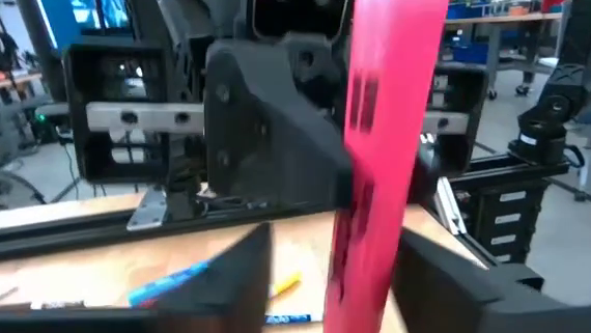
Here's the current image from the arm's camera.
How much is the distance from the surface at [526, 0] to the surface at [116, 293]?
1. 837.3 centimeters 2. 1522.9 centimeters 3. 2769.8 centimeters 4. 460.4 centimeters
4.
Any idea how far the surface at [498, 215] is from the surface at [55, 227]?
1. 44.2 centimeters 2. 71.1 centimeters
2.
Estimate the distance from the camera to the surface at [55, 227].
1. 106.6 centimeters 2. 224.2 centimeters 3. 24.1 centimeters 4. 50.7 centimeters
4.
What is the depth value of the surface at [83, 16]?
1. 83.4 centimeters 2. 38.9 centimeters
1.
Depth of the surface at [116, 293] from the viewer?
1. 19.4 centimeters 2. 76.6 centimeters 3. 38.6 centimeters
3.
